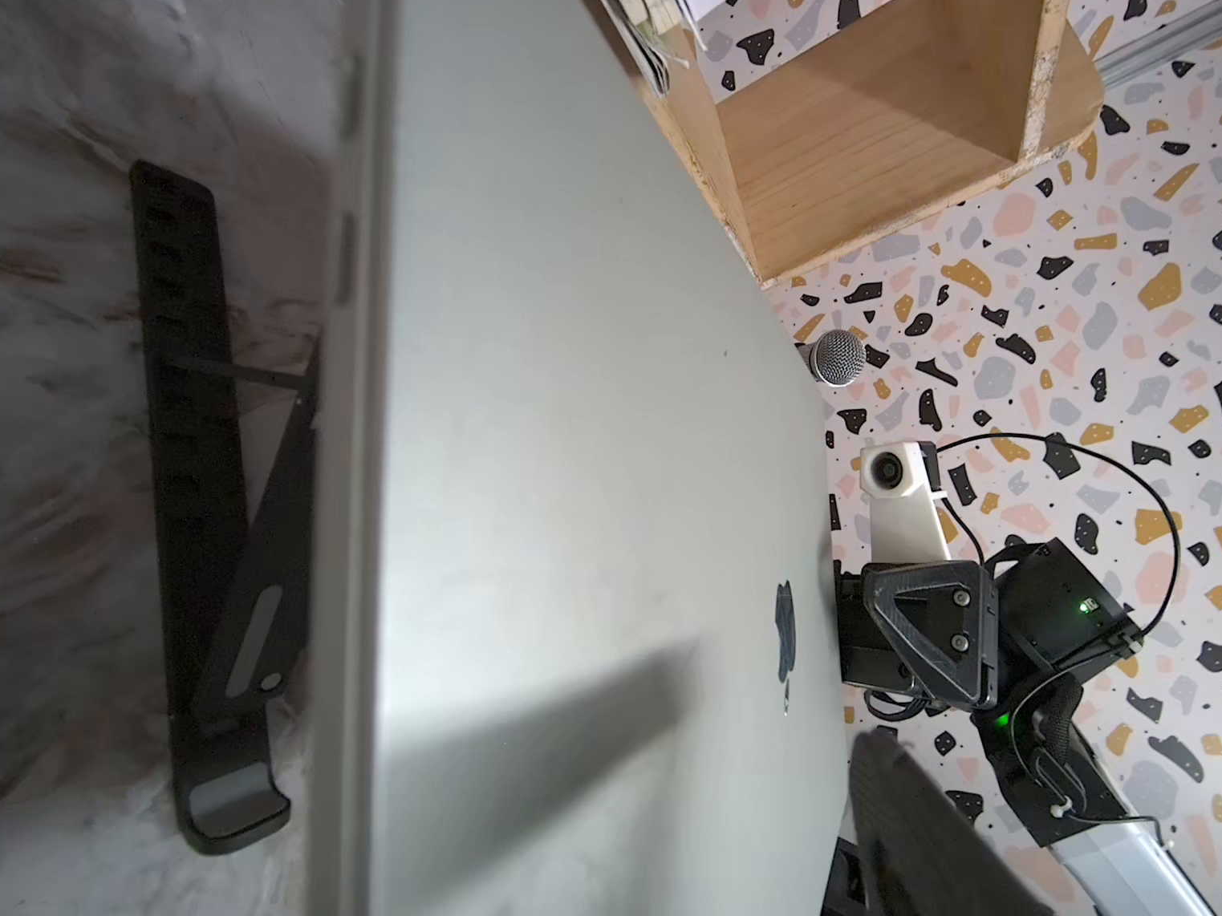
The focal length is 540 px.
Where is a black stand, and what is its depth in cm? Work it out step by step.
Position in the image: (197, 494)
Opposite edges: (222, 270), (262, 838)
Apparent size = √((262 - 222)² + (838 - 270)²) = 569 px
True size ≈ 23.5 cm
Distance from the camera = focal length · true size / apparent size = 540 · 23.5 / 569 = 22.3 cm
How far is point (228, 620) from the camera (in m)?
0.18
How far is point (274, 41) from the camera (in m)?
0.33
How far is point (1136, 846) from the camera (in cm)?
33.6
